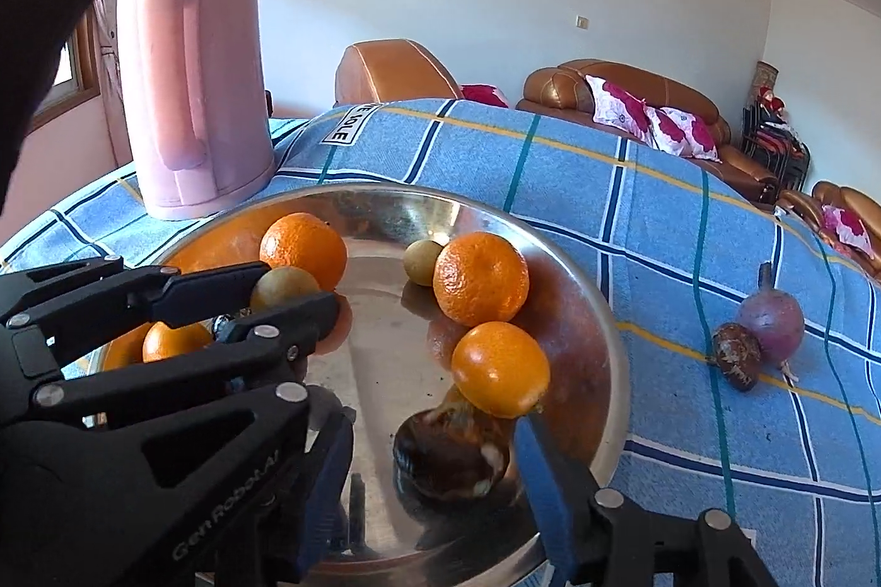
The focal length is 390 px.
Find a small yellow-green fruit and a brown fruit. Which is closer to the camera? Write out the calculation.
Small yellow-green fruit: at (422, 261), depth ≈ 20.9 cm
Brown fruit: at (736, 355), depth ≈ 16.3 cm
Comparison: 16.3 < 20.9
Closer to the camera: brown fruit
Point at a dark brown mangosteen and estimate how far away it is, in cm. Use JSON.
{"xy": [449, 461], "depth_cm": 12.0}
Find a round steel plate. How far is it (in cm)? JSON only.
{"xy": [591, 329], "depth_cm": 16.0}
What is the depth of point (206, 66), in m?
0.202
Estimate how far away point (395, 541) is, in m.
0.119
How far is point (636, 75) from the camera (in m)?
2.067
